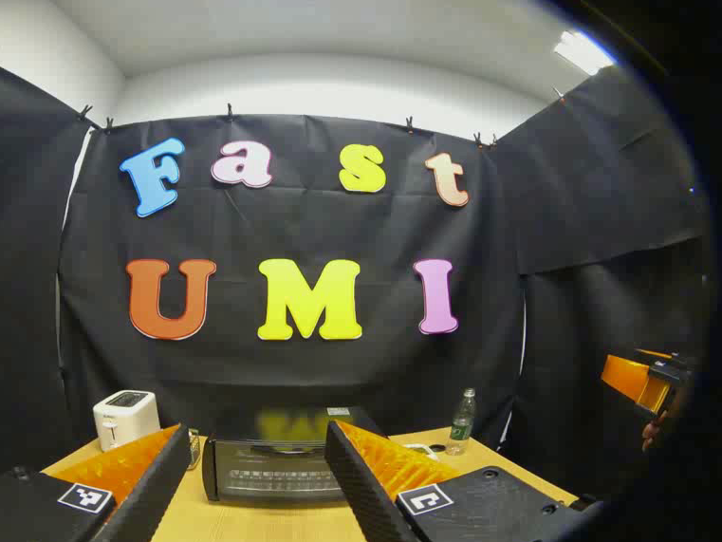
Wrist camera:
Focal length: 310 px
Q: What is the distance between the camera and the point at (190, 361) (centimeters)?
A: roughly 77.6 cm
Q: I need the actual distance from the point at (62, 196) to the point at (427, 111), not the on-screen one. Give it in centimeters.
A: roughly 166.8 cm
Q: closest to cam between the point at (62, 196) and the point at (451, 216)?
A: the point at (62, 196)
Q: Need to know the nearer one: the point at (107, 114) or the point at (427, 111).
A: the point at (107, 114)
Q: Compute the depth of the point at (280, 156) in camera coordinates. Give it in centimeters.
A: roughly 102.7 cm
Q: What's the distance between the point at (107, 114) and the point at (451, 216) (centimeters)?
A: roughly 158.7 cm
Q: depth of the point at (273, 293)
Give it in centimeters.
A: roughly 90.4 cm
